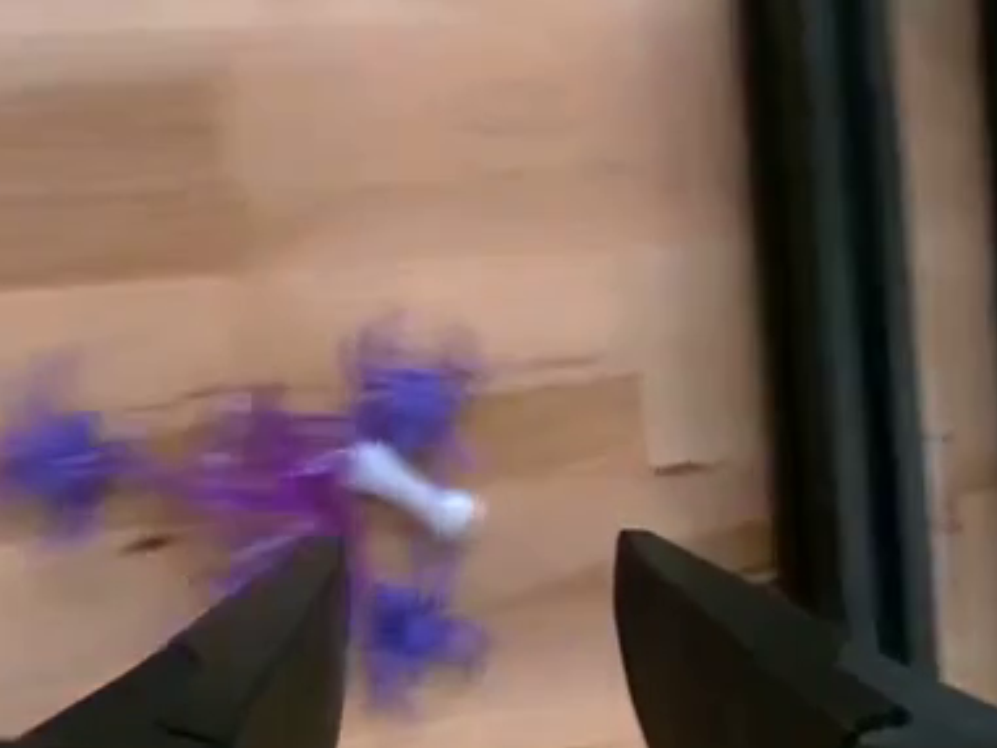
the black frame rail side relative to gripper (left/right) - right
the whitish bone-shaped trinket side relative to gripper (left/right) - left
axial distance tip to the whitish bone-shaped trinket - 2 inches
